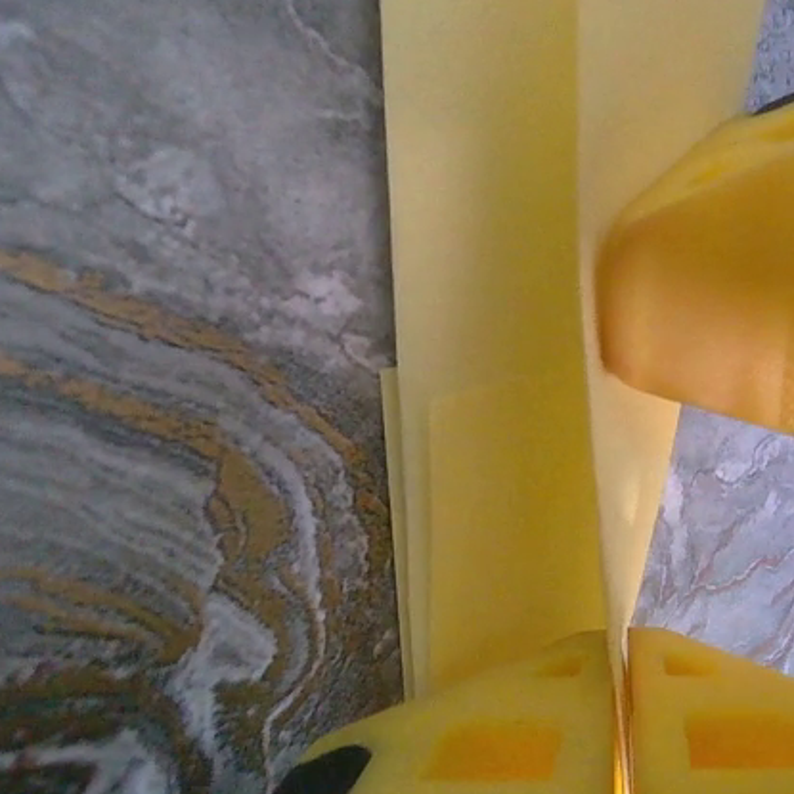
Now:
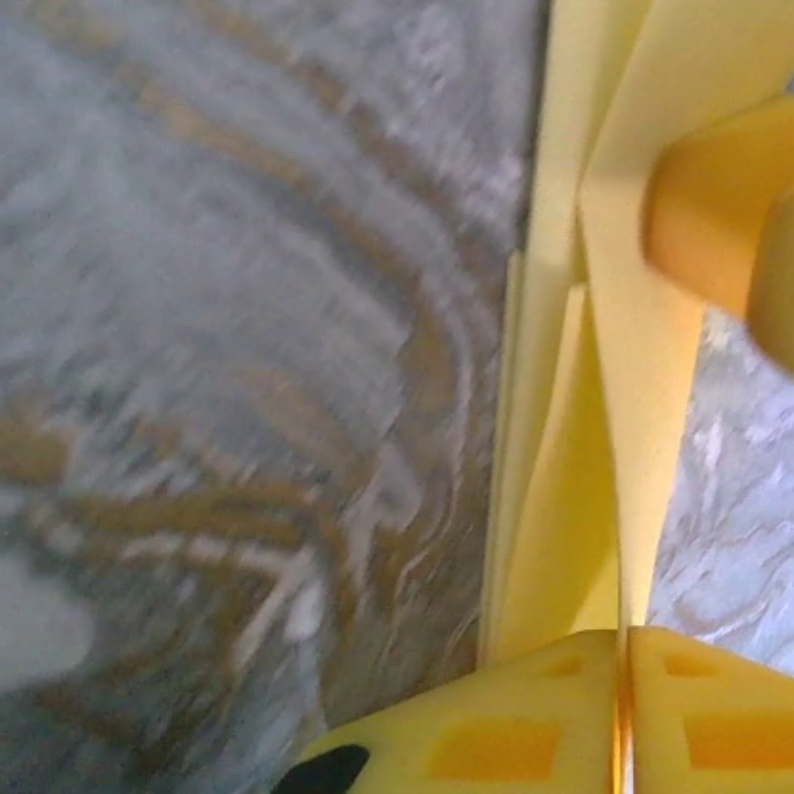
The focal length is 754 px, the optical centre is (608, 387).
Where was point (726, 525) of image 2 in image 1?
[710, 572]
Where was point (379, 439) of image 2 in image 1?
[201, 595]
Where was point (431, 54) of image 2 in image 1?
[172, 197]
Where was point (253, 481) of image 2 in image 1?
[37, 678]
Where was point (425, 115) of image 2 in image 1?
[180, 260]
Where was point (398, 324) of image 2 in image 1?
[196, 477]
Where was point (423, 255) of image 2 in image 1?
[213, 400]
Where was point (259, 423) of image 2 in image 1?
[29, 620]
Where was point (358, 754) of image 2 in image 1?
on the gripper
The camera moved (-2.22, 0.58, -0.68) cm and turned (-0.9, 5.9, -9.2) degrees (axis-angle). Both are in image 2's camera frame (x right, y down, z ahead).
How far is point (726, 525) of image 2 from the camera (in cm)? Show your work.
Same point in image 1: (710, 572)
Lens distortion: small
Corrected for the turn = (710, 572) rotated by (0.9, -5.9, 9.2) degrees = (602, 566)
Parallax in x = 602 − 726 = -124 px
Pixels from centre = 602 − 608 = -6 px
Depth = (focal length × move right − pixels from centre × move ahead) ÷ parallax = (754 × (-2.22) − (-6) × (-0.68)) ÷ (-124) = (-1673.88 − 4.08) ÷ (-124) = -1677.96 ÷ (-124) = 13.5 cm
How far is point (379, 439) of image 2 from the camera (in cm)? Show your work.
Same point in image 1: (201, 595)
Lens distortion: small
Corrected for the turn = (201, 595) rotated by (0.9, -5.9, 9.2) degrees = (67, 517)
Parallax in x = 67 − 379 = -312 px
Pixels from centre = 67 − 608 = -541 px
Depth = (focal length × move right − pixels from centre × move ahead) ÷ parallax = (754 × (-2.22) − (-541) × (-0.68)) ÷ (-312) = (-1673.88 − 367.88) ÷ (-312) = -2041.76 ÷ (-312) = 6.5 cm
